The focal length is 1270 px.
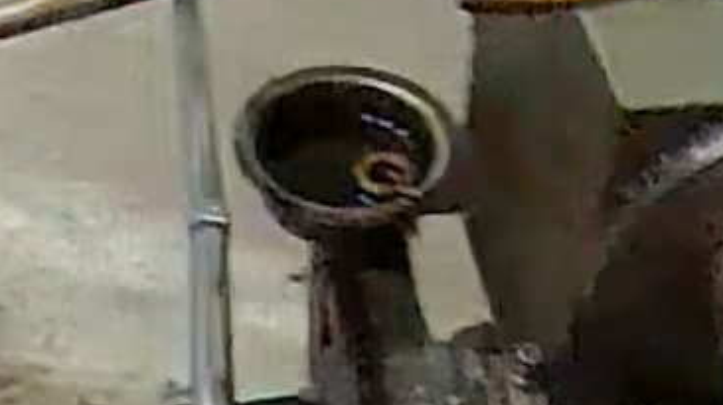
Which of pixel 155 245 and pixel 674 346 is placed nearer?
pixel 674 346

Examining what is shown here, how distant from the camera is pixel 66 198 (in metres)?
1.781

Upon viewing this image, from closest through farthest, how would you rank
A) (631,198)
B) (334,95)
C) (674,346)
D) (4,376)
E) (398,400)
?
(631,198) < (674,346) < (398,400) < (334,95) < (4,376)

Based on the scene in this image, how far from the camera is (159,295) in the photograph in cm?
165.7

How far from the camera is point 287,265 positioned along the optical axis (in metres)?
0.771

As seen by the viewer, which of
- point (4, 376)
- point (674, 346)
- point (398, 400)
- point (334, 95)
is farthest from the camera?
point (4, 376)

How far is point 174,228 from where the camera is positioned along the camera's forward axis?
5.543ft

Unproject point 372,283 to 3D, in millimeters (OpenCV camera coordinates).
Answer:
(7, 49, 776)

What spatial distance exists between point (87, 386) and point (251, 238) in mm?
905

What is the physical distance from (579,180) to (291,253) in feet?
1.082

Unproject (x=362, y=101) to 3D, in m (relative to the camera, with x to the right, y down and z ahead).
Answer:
(0.001, -0.064, 0.806)

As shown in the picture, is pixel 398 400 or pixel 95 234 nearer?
pixel 398 400

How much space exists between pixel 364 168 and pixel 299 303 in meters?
0.091

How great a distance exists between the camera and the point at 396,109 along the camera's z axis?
808 mm

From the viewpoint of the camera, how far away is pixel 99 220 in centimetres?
176.1

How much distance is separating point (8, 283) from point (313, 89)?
3.501ft

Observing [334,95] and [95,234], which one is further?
[95,234]

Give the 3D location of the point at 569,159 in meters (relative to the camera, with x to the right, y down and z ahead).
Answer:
(0.077, -0.016, 0.468)

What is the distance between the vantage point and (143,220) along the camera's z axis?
5.678 ft

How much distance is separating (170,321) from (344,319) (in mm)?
882

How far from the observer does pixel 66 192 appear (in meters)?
1.776

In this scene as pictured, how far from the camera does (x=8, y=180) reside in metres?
1.809

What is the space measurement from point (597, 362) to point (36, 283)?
51.00 inches
